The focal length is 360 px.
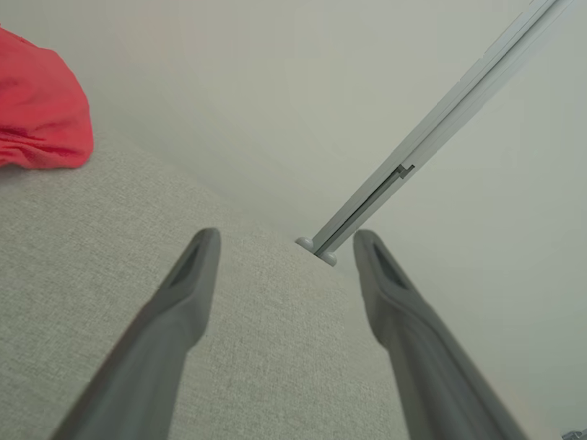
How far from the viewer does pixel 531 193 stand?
2.360ft

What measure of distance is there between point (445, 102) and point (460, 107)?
31 millimetres

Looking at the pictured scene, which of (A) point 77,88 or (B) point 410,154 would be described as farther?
(B) point 410,154

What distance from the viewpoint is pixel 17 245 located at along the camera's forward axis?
22.3 cm

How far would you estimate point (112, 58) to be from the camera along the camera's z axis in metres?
0.63

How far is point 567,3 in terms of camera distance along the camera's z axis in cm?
55.6

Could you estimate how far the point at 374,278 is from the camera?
85 mm

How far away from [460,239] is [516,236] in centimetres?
12.3

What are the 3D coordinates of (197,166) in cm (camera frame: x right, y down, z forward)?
(-19.6, -10.8, 72.0)

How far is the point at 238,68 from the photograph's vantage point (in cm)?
62.7

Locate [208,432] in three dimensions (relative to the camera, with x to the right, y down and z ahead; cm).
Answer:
(-5.1, 12.8, 21.2)

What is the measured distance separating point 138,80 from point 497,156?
0.70 m

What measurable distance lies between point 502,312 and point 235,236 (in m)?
0.79

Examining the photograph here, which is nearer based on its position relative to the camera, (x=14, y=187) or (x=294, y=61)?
(x=14, y=187)

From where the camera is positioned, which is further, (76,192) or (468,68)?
(468,68)

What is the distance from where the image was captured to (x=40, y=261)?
22.4cm

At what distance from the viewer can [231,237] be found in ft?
1.25

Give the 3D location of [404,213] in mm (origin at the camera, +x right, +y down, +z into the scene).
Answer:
(239, -13, 757)

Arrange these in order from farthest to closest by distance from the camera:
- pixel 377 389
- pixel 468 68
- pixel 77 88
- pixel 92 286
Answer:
pixel 468 68 → pixel 77 88 → pixel 377 389 → pixel 92 286

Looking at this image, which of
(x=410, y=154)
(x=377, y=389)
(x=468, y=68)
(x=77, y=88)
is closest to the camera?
(x=377, y=389)

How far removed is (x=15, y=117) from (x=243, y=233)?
0.23 m

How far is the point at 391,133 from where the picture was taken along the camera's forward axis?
670 millimetres

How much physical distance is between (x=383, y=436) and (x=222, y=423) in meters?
0.15
